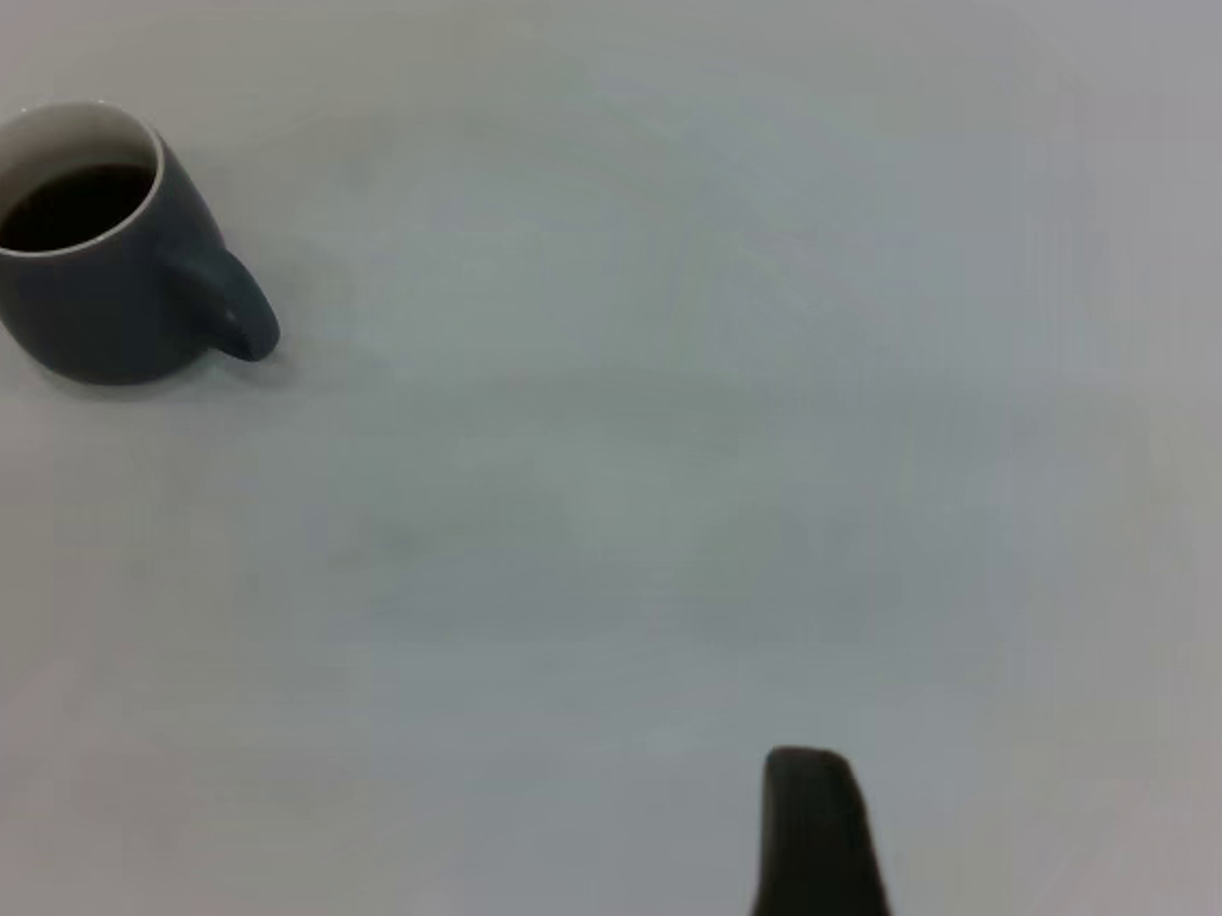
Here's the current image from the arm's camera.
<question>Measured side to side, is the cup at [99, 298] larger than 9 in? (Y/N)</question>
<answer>N</answer>
